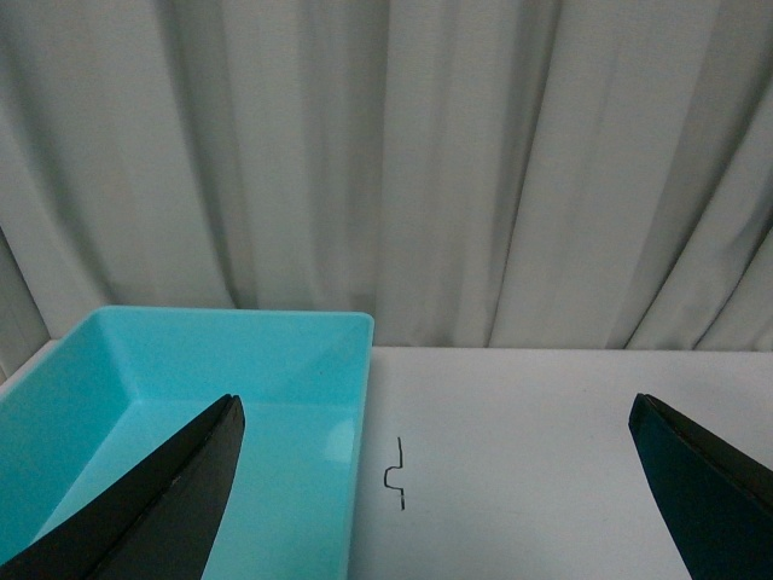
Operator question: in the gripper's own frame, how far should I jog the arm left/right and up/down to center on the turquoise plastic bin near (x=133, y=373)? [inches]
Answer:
Left: 9.5in and down: 8.4in.
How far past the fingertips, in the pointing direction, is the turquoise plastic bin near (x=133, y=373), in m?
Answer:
0.271m.
